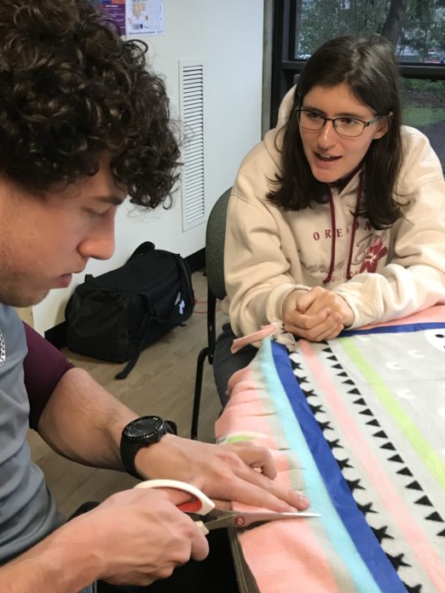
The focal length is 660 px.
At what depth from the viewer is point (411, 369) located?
1040 mm

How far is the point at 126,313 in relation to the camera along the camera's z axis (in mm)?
2681

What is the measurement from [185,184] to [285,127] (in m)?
1.97

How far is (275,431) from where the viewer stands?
2.93 feet

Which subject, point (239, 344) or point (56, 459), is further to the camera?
point (56, 459)

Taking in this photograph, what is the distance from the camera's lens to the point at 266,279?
4.57 ft

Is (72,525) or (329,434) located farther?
(329,434)

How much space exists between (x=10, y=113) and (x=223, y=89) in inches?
123

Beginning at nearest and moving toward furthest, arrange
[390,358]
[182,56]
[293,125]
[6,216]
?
[6,216] → [390,358] → [293,125] → [182,56]

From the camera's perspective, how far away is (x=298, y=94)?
149 cm

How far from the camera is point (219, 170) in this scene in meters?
3.74

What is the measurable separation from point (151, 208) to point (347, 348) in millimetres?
458

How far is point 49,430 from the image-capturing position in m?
1.04

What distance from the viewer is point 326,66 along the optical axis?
1431 millimetres

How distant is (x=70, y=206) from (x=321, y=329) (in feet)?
1.85

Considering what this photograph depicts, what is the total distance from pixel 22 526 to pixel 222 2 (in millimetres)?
3209

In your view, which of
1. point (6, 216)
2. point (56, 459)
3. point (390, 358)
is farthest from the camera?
point (56, 459)

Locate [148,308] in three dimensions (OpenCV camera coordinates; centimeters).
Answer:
(-31, 5, 276)

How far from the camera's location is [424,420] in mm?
902

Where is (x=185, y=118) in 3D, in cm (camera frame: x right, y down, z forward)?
(-19, -90, 330)

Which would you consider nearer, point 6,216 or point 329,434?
point 6,216

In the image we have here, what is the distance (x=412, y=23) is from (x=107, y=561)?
3557 mm

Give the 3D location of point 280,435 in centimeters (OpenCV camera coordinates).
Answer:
(8, 19, 89)
